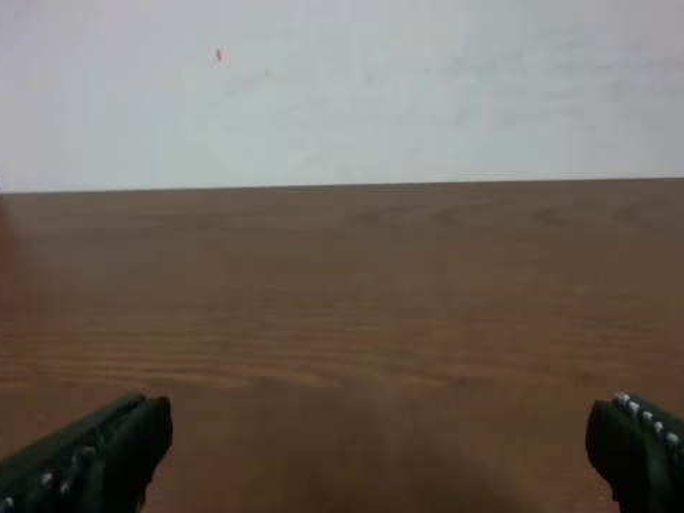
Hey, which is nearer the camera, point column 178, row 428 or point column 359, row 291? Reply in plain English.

Between point column 178, row 428 and point column 359, row 291, the one more in the foreground is point column 178, row 428.

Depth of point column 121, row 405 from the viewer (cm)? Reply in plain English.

The distance from the camera to point column 121, row 405 is 9.0 centimeters.

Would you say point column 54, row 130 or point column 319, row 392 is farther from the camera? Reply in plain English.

Between point column 54, row 130 and point column 319, row 392, the one lying at greater depth is point column 54, row 130.

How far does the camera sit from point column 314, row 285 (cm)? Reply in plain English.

From the lens, point column 314, row 285 is about 42.4 centimeters away.

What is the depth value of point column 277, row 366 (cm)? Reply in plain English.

Point column 277, row 366 is at a depth of 34.1 centimeters.

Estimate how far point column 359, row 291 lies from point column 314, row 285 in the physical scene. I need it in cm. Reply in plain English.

Straight-line distance, point column 314, row 285 to point column 359, row 291: 4.3 centimeters.

